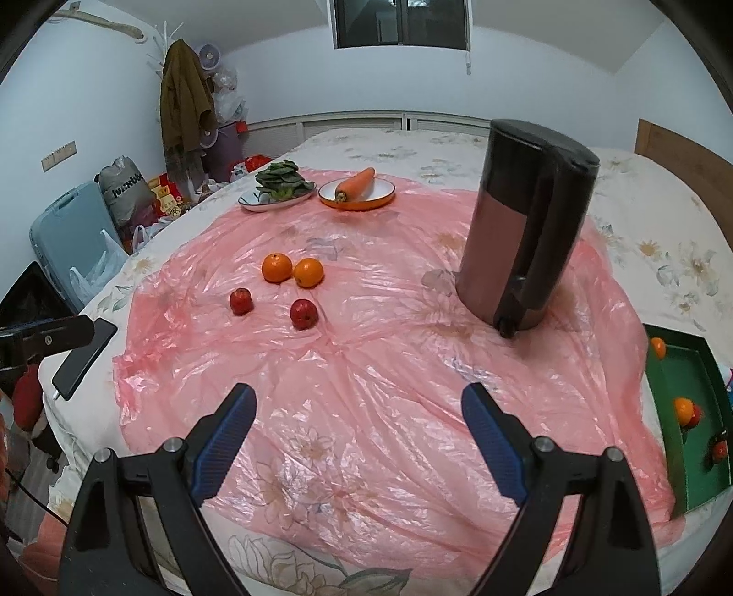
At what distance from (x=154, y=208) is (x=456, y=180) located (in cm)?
166.7

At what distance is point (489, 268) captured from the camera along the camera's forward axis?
0.302 metres

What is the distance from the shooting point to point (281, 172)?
1.867 feet

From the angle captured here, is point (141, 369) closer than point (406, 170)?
Yes

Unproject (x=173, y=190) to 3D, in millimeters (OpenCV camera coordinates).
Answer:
(-1302, -815, 1535)

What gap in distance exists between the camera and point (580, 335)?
285 mm

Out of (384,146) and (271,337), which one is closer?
(271,337)

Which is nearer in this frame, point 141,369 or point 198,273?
point 141,369

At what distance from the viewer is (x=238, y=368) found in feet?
0.892

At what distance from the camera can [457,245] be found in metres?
0.444

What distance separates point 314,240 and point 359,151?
2.224ft

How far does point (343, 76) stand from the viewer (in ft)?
4.953

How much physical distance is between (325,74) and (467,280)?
204.9 cm

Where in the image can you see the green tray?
(687, 468)

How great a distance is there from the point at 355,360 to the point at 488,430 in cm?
19.8

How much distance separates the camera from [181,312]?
1.140ft

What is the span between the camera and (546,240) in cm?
18.9

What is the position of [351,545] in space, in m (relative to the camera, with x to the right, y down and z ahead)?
(-0.005, 0.167, 0.145)
